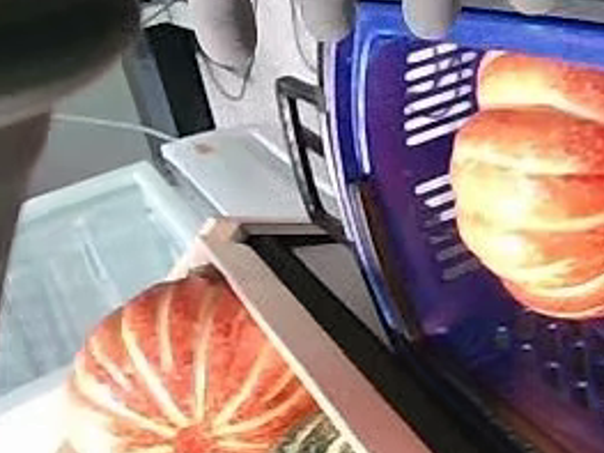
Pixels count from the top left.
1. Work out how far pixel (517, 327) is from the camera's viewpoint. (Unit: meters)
0.560
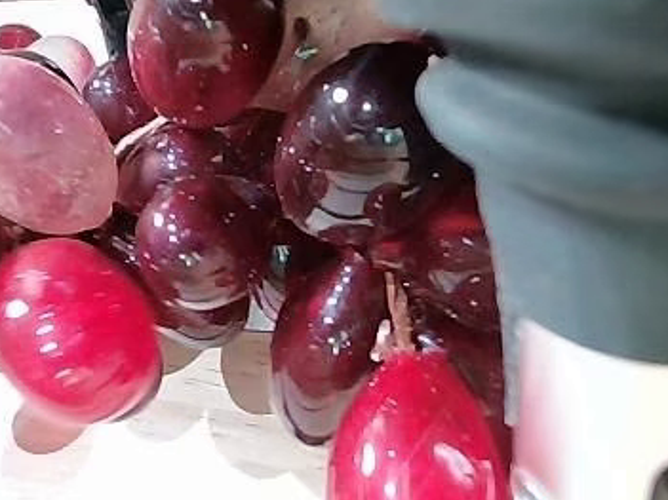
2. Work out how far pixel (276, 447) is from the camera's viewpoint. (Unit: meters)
0.128
